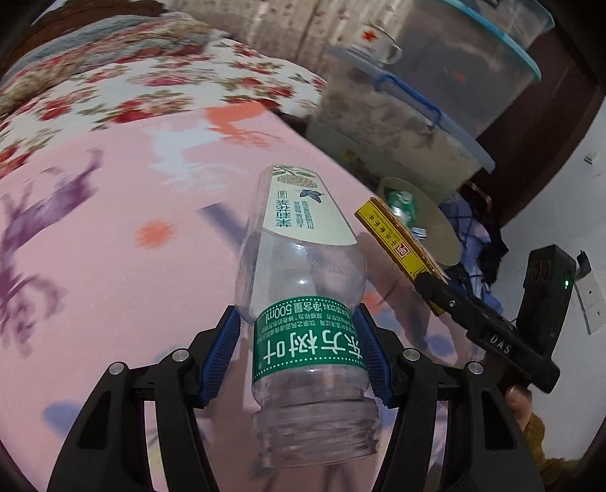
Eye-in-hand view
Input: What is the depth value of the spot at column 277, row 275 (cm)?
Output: 9.8
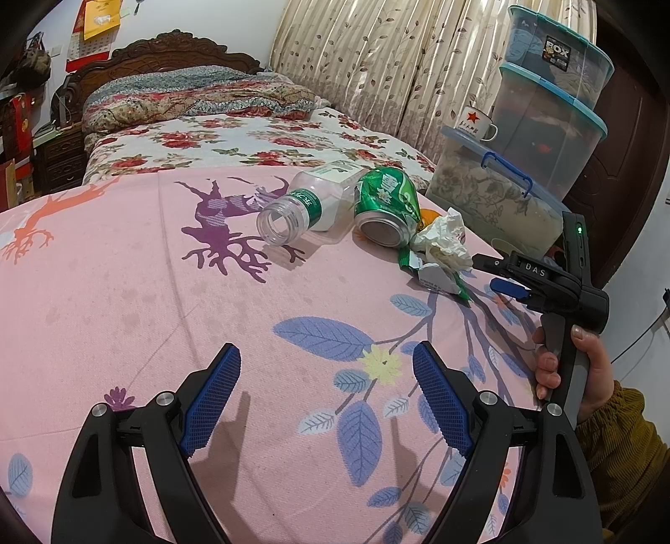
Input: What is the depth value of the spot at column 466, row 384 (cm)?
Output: 8.1
